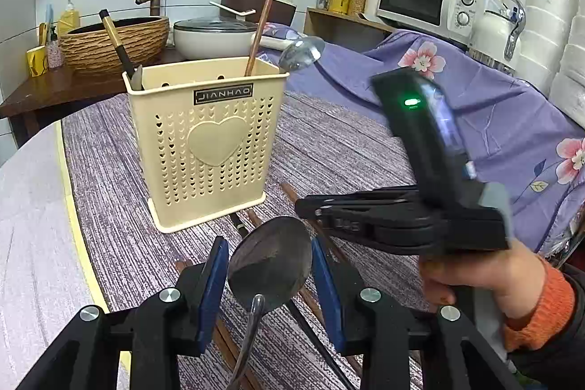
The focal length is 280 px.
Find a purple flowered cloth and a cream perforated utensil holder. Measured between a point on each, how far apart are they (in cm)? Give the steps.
Purple flowered cloth: at (491, 116), depth ≈ 53.7 cm
Cream perforated utensil holder: at (209, 144), depth ≈ 23.6 cm
Offset across the image ≈ 64.8 cm
Depth offset = 53.7 − 23.6 = 30.1 cm
Distance = √(offset across the image² + depth offset²) = √(64.8² + 30.1²) = 71.4 cm
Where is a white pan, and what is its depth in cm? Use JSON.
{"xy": [215, 36], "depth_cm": 72.1}
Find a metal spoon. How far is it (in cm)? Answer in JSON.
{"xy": [269, 263], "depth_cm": 12.1}
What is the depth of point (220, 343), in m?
0.181
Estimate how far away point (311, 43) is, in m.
0.240
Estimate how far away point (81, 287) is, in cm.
19.6
